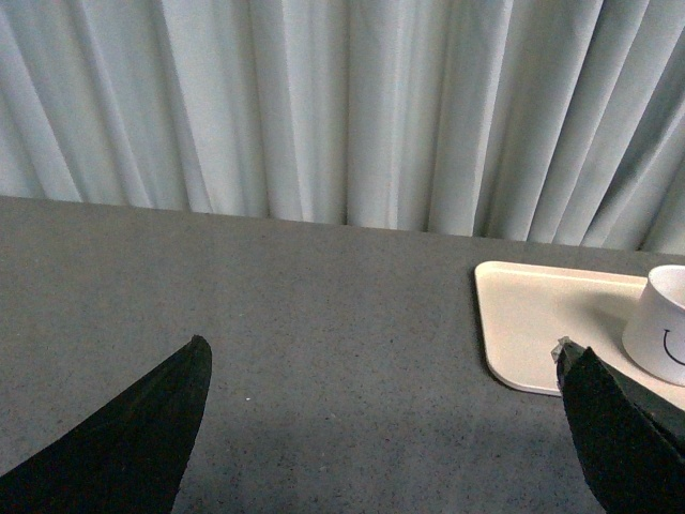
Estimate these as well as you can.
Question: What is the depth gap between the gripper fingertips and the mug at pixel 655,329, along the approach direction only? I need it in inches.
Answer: 9.3 inches

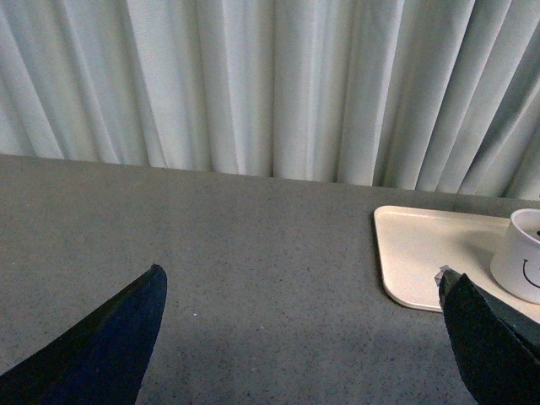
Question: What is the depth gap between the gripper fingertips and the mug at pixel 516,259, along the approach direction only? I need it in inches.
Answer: 9.3 inches

